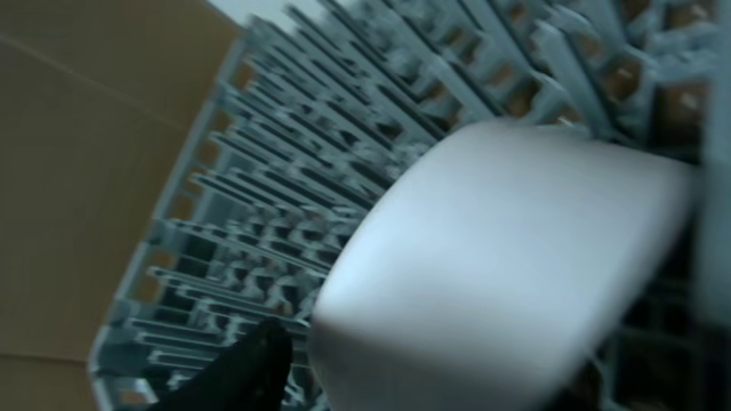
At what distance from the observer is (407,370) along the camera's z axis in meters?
0.07

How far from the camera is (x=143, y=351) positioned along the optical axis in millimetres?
409

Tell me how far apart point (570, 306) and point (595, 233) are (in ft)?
0.05

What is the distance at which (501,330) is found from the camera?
68mm

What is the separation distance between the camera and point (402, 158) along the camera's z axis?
28.7cm

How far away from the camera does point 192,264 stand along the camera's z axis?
456 millimetres

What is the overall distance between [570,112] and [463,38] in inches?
4.98

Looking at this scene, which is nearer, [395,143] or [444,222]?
[444,222]

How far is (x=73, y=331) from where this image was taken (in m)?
0.53

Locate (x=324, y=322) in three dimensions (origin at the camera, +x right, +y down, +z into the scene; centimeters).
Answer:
(-1.0, 2.6, 8.3)

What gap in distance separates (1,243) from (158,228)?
239mm

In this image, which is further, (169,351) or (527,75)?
(169,351)

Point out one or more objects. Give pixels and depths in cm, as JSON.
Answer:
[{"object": "vessel", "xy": [501, 263], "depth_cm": 7.2}]

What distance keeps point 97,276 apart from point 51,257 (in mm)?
62

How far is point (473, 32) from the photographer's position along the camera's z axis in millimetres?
288

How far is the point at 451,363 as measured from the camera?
0.07 meters

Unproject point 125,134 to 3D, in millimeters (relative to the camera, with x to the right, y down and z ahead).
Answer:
(-372, -111, 564)

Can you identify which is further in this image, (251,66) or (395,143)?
(251,66)
